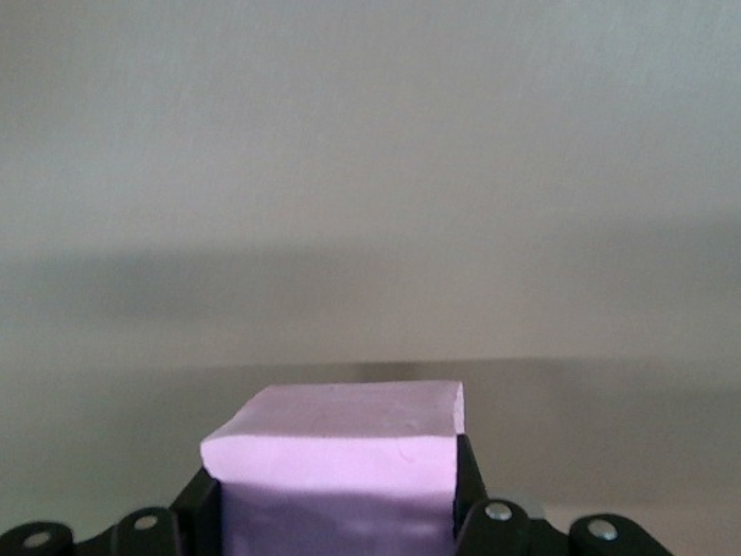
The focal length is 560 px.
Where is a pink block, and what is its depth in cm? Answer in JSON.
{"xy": [338, 476], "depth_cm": 12.0}
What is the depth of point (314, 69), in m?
0.214
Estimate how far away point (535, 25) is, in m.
0.201
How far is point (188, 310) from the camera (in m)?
0.242
